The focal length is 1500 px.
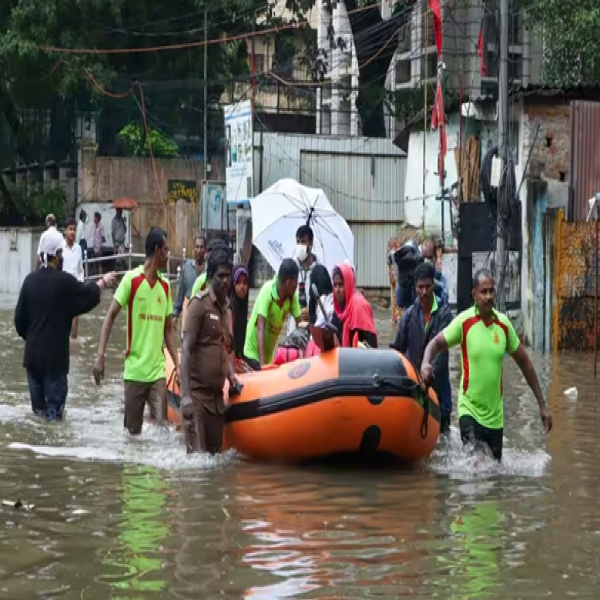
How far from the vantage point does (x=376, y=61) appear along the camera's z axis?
134 feet

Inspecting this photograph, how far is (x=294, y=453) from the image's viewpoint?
35.6ft

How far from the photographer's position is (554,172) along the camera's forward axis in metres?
23.1

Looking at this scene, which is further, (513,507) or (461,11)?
(461,11)

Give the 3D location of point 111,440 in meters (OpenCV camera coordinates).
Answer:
(-1.52, 1.14, 12.10)

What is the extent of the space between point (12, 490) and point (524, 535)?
338cm

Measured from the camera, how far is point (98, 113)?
45.2m

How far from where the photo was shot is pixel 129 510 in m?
9.13

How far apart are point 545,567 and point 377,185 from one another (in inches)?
1079

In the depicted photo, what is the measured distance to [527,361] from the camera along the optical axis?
1022 centimetres

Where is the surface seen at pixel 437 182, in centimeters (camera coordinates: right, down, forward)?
(290, -247, 3160)

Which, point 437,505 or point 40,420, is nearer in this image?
point 437,505

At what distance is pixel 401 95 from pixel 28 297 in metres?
27.6

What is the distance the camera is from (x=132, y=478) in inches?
408

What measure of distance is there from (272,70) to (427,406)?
31836 mm

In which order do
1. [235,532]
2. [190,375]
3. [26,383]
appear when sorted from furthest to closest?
[26,383] → [190,375] → [235,532]

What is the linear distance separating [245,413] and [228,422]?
220mm

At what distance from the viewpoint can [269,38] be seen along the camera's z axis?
150ft

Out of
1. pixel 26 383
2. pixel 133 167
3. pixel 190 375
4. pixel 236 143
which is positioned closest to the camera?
pixel 190 375

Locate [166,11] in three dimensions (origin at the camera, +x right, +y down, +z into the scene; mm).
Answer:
(-3910, -8476, 44007)

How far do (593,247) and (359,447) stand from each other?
1041cm

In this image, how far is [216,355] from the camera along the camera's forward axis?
34.8ft

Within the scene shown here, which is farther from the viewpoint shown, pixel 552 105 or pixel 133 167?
pixel 133 167
